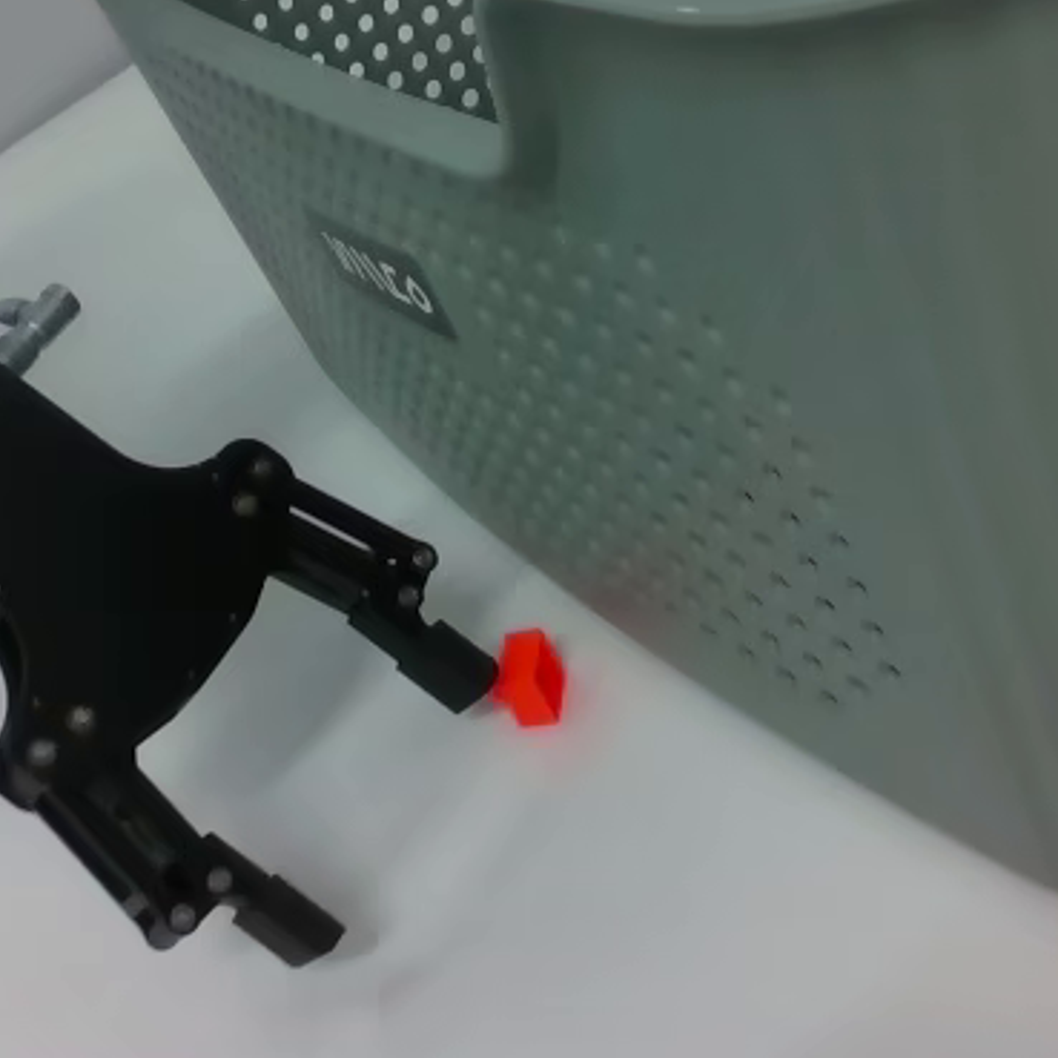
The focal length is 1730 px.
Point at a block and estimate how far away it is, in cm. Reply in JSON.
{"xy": [529, 683], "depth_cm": 38.4}
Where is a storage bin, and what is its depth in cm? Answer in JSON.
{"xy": [953, 440], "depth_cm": 22.3}
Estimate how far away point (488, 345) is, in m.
0.33
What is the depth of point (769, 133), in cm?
20.2
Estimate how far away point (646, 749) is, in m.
0.37
